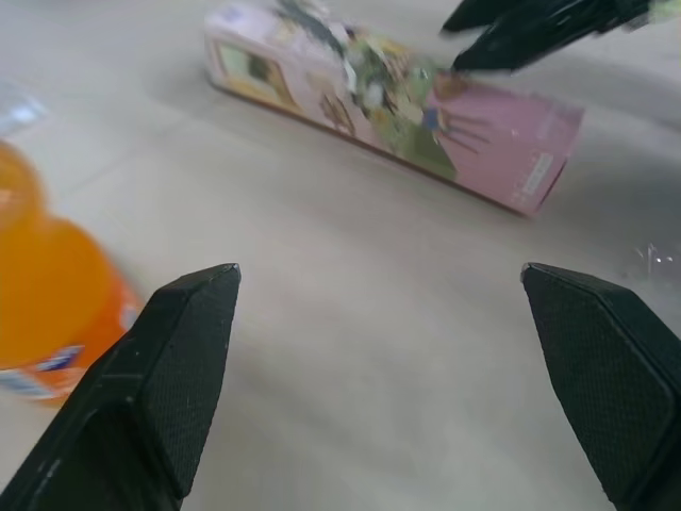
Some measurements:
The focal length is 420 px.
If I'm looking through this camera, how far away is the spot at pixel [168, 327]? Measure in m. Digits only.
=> 0.067
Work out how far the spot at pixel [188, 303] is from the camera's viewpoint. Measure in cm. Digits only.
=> 7.2
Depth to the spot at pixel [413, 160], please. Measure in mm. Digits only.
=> 276
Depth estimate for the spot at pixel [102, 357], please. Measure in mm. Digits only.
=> 63
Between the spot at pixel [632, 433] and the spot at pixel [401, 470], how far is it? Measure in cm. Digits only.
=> 12.0
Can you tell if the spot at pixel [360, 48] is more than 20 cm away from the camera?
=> Yes.
